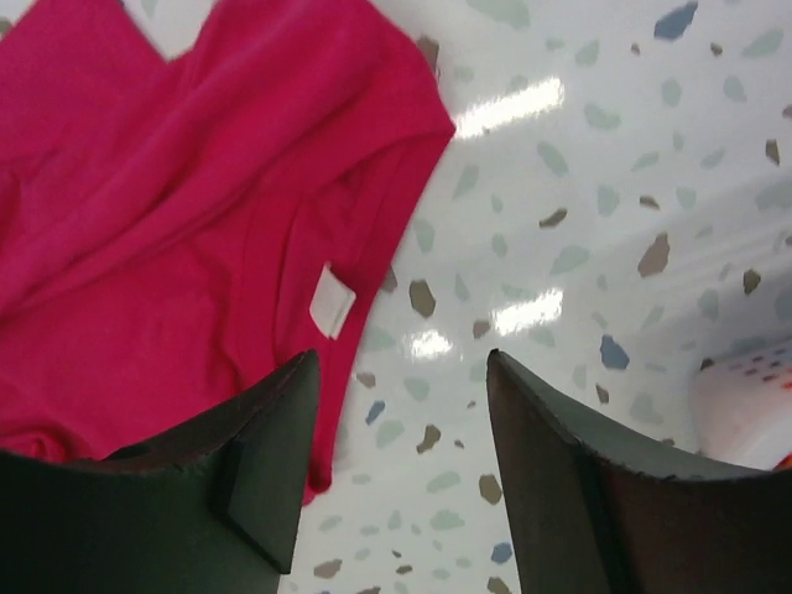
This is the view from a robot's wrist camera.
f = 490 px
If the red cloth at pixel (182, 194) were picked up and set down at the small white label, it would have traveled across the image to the right.
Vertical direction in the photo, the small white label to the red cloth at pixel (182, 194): up.
